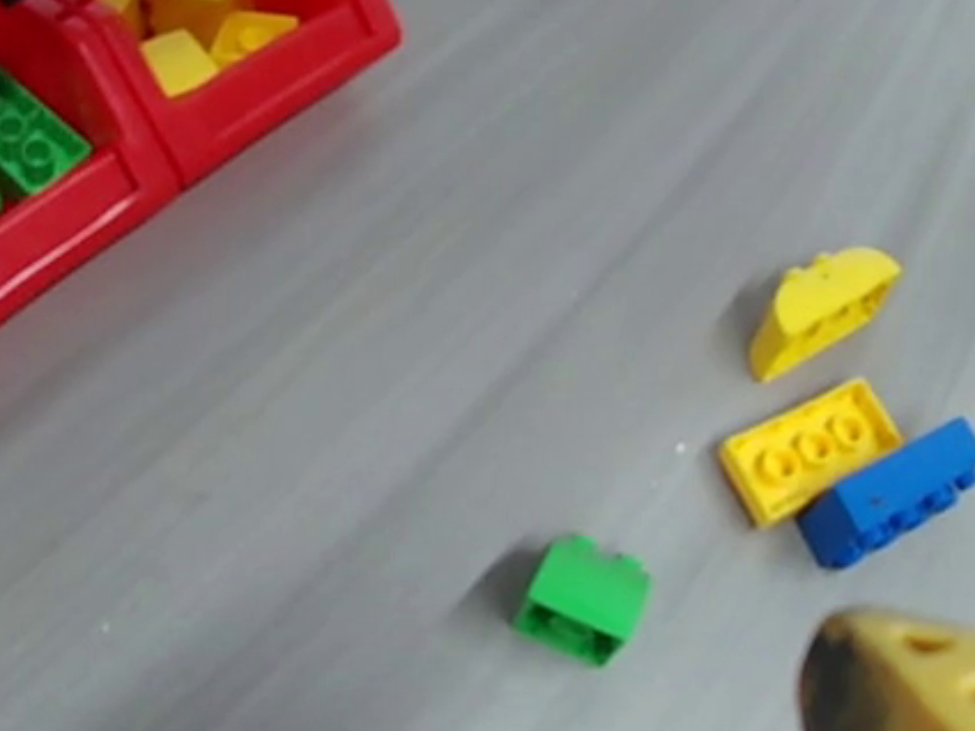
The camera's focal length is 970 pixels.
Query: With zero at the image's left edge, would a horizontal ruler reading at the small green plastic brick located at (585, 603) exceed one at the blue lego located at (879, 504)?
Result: no
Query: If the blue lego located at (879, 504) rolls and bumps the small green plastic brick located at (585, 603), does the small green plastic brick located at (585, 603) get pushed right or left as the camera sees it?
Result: left
